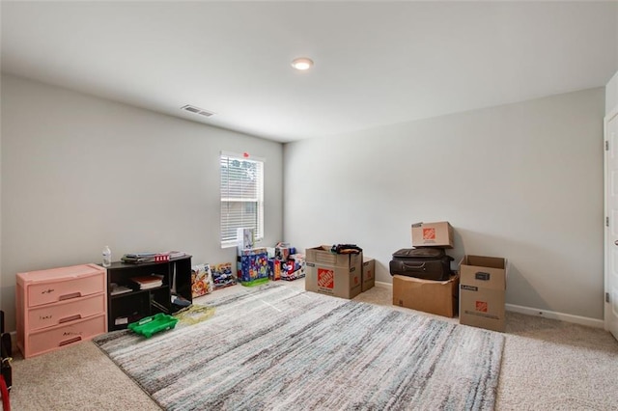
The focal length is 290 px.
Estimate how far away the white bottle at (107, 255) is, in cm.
296.5
